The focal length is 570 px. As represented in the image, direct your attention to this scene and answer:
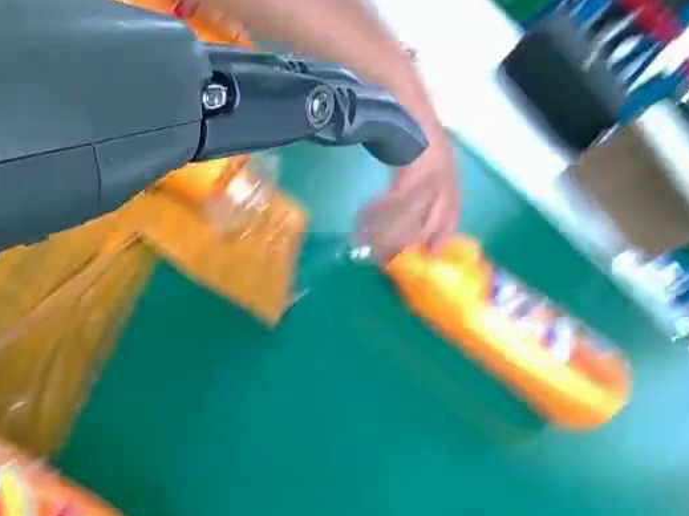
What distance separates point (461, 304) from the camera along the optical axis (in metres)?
0.504

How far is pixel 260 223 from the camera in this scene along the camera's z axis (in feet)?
1.482

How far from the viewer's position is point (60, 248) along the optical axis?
323mm

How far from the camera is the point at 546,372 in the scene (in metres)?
0.528

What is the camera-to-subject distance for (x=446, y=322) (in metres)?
0.521

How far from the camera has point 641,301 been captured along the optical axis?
911 millimetres

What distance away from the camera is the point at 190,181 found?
40.5 cm

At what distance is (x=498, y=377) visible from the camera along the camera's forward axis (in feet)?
1.818

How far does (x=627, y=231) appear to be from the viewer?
89.1 centimetres
